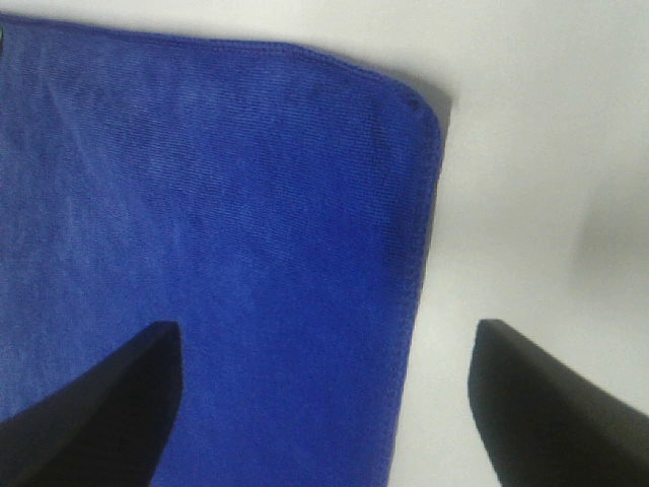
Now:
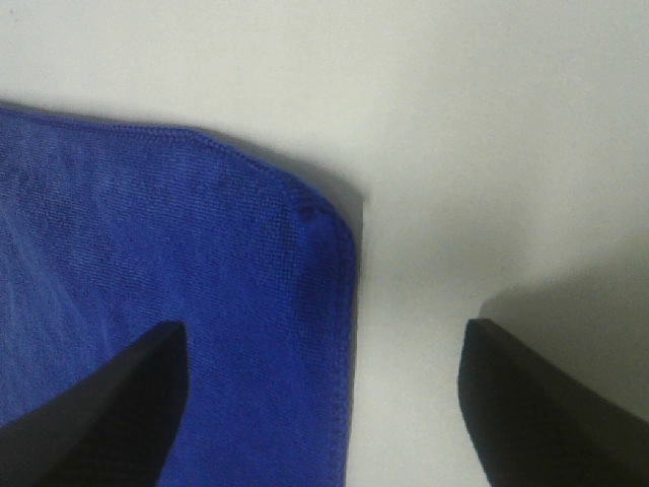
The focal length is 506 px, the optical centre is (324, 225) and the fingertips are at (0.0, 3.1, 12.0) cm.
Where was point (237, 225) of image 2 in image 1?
[329, 127]
